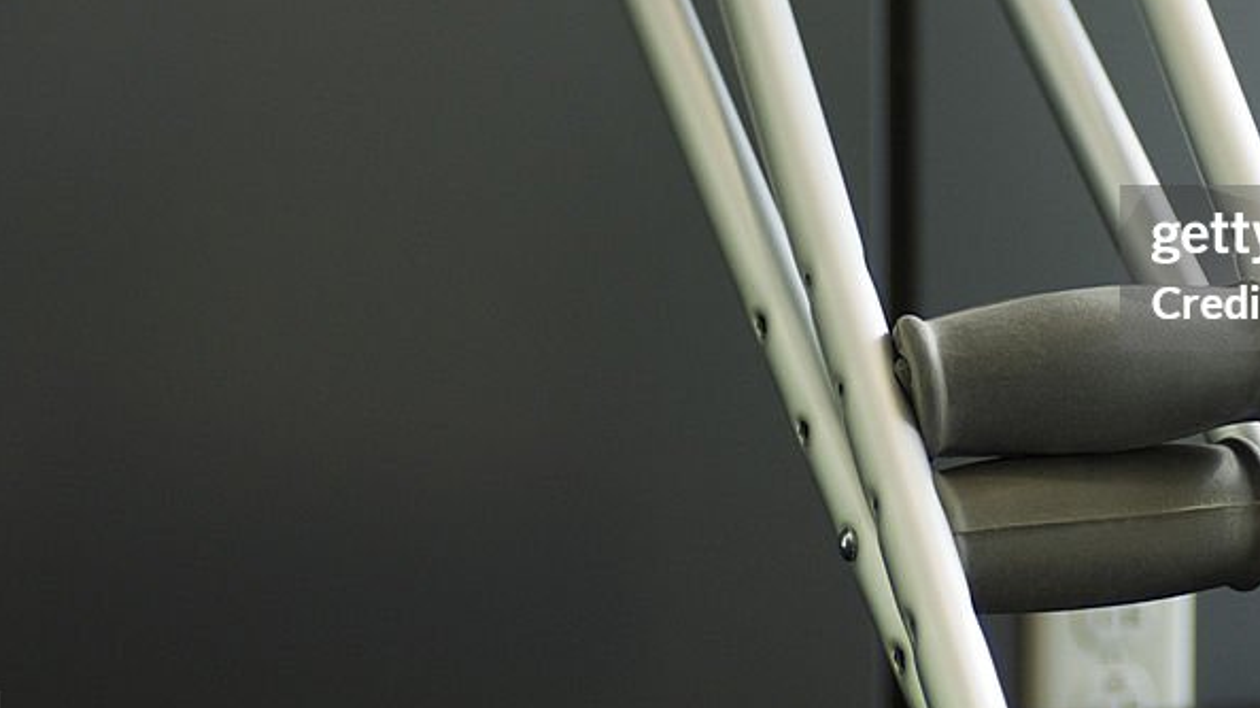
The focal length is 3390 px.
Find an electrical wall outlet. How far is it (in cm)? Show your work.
Position in the image: (1108, 662)
Edge pixels: (1020, 675), (1193, 651)
Size in pixels = sqrt((1193 - 1020)^2 + (675 - 651)^2) = 175 px
Actual size ≈ 7.0 cm
Distance from the camera = focal length * actual size / size in pixels = 3390 * 7.0 / 175 = 135.6 cm
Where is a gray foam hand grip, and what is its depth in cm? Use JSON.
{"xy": [1084, 375], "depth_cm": 96.6}
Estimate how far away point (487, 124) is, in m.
1.344
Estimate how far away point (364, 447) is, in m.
1.321
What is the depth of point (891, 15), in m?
1.412
